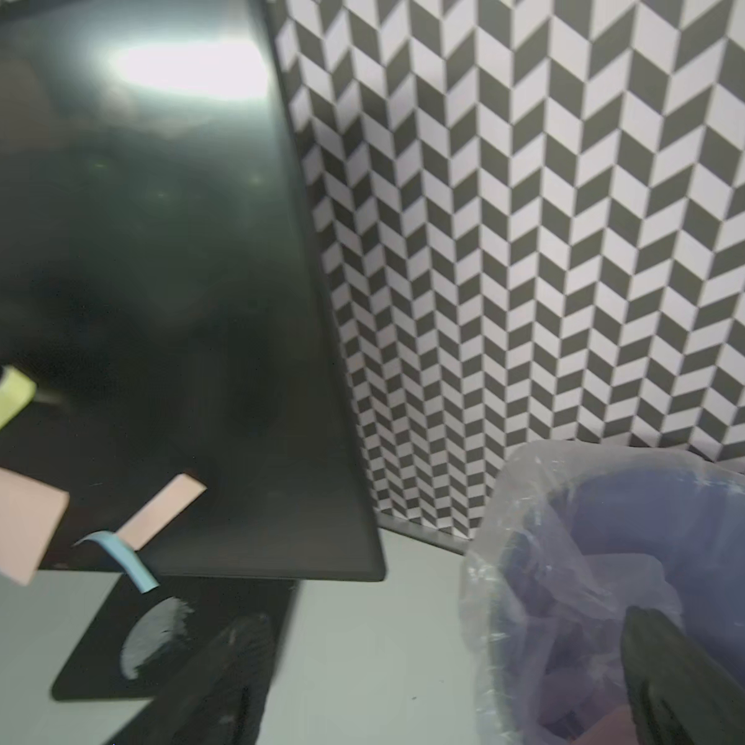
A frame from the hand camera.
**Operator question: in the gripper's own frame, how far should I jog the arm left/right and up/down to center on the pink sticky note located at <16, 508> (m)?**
To line the gripper up with the pink sticky note located at <16, 508> in its own frame, it should move 0.329m to the left and 0.145m down.

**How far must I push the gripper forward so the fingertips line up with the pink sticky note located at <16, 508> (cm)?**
19.8cm forward.

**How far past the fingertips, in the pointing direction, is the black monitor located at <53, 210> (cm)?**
About 18.8cm.

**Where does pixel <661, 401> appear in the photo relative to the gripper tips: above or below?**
In the photo, pixel <661, 401> is above the gripper tips.

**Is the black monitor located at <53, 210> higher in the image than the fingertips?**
Yes.

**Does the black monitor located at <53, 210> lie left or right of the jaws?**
Left, no doubt.

